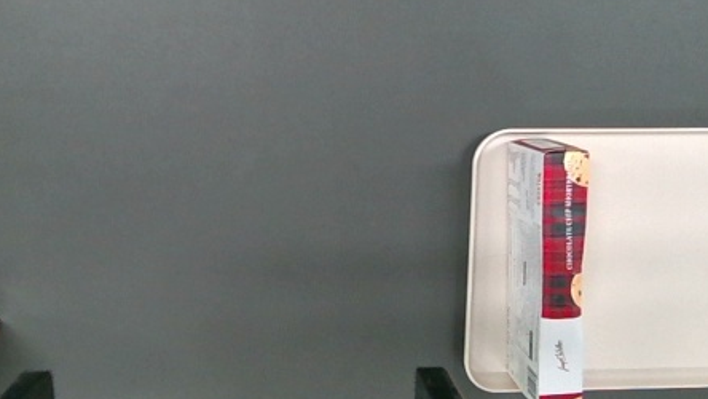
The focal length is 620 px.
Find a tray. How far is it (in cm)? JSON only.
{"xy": [683, 237], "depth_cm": 61.3}
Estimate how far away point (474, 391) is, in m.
0.634
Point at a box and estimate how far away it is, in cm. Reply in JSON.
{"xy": [549, 171], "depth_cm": 51.1}
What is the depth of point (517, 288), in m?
0.588
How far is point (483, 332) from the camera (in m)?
0.622
